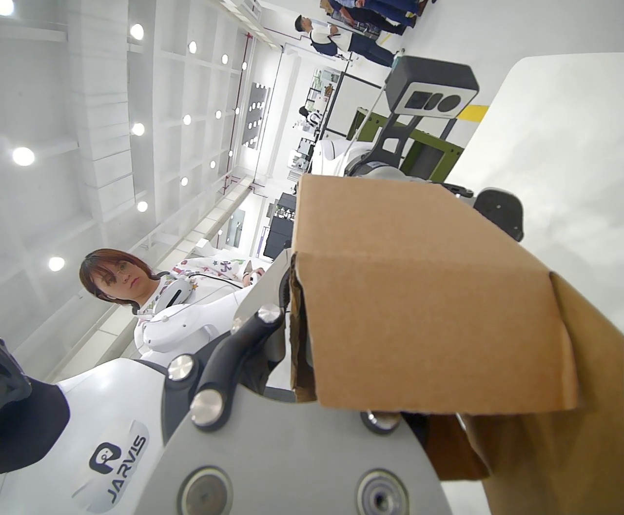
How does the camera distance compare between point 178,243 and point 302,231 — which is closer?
point 302,231

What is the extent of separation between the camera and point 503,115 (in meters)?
0.376

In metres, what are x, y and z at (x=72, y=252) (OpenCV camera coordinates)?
(-4.252, 0.123, 3.927)

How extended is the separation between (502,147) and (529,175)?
8.8 cm

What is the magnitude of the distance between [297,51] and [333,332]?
7.225 m

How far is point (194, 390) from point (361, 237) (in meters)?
0.068

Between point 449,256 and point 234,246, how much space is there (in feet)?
21.808

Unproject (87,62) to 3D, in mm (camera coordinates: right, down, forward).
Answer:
(-3396, -2844, 3181)

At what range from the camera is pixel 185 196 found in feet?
19.704

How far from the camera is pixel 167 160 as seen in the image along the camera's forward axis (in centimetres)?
507.9

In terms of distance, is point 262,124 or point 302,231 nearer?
point 302,231

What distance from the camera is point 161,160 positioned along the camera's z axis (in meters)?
4.957

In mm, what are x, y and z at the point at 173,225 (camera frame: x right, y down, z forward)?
(-3437, -533, 5868)

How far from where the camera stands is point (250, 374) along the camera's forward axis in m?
0.072

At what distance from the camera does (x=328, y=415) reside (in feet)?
0.180

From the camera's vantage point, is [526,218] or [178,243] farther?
[178,243]

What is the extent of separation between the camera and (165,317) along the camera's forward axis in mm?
473

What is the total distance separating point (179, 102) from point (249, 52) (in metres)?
2.591

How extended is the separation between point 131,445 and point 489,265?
41.9 cm

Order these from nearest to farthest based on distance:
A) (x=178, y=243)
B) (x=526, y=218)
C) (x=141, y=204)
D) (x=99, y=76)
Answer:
(x=526, y=218) < (x=99, y=76) < (x=141, y=204) < (x=178, y=243)

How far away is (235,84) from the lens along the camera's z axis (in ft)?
20.095

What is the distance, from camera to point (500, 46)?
1122mm

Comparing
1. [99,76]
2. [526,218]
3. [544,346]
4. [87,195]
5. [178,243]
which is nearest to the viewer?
[544,346]
